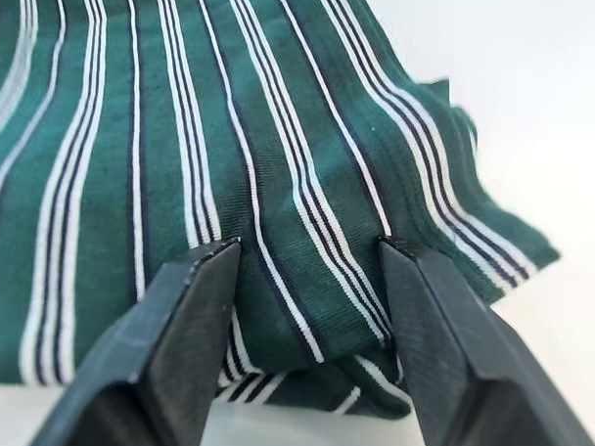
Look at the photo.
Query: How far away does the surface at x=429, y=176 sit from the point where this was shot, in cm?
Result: 10.3 centimeters
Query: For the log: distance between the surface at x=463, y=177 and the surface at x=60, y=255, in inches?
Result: 5.3 inches
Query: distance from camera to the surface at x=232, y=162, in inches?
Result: 4.3 inches
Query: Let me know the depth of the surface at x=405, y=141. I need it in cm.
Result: 10.6 centimeters
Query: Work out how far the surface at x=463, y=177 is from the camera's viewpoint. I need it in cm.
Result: 10.4 centimeters
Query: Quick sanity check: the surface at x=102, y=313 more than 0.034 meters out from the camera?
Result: yes
